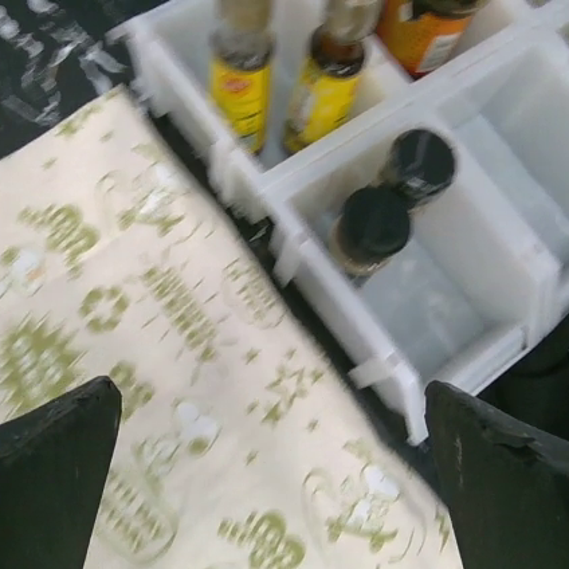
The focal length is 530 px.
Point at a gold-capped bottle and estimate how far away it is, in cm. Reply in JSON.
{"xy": [243, 40], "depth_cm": 27.8}
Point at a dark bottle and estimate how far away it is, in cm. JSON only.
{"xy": [371, 231], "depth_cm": 28.1}
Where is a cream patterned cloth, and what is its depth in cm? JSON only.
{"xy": [261, 520], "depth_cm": 29.7}
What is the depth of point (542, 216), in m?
0.422
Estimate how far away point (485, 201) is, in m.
0.329
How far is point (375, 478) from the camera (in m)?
0.321
